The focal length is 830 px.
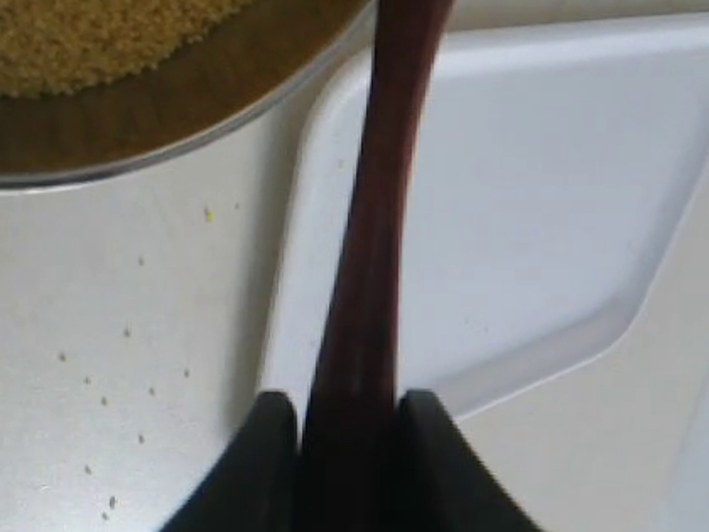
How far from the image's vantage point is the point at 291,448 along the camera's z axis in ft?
0.326

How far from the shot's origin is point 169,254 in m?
0.243

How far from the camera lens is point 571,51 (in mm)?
306

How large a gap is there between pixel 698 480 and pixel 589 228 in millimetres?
412

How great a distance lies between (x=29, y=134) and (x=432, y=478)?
0.088m

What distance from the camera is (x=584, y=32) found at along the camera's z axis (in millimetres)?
294

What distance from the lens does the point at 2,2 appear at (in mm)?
132

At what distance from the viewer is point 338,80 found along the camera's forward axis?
23.6cm

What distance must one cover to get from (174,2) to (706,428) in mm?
638

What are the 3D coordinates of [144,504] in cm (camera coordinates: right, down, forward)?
(-7.4, 8.4, 30.0)

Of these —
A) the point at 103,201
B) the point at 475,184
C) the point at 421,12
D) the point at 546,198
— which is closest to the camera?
the point at 421,12

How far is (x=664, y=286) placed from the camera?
1.635 feet

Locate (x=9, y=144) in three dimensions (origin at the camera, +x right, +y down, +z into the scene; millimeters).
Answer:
(-55, -19, 132)

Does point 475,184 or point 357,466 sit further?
point 475,184

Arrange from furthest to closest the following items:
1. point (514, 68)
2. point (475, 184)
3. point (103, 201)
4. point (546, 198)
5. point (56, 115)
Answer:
1. point (546, 198)
2. point (475, 184)
3. point (514, 68)
4. point (103, 201)
5. point (56, 115)

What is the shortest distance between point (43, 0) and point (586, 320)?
1.211 feet

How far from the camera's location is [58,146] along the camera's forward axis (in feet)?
0.445

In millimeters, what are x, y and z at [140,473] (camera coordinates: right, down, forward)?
(-73, 71, 290)

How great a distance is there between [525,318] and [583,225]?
0.053m

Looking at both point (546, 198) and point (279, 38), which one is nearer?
point (279, 38)

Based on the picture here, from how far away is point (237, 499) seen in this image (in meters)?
0.087

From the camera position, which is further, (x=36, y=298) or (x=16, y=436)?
(x=16, y=436)

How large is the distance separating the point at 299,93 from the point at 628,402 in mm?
417
